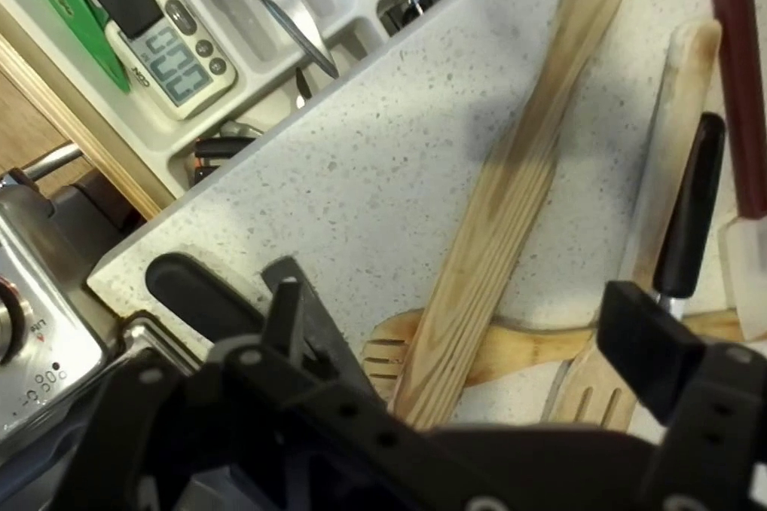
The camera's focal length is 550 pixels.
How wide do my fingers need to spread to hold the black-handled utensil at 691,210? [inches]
Around 0.9 inches.
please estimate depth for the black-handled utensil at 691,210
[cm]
Around 33.0 centimetres.
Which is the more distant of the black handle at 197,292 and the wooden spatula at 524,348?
The wooden spatula.
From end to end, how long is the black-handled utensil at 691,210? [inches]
Around 4.4 inches.
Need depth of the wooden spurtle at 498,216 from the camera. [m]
Around 0.317 metres.
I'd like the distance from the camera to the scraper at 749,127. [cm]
Around 32.3 centimetres.
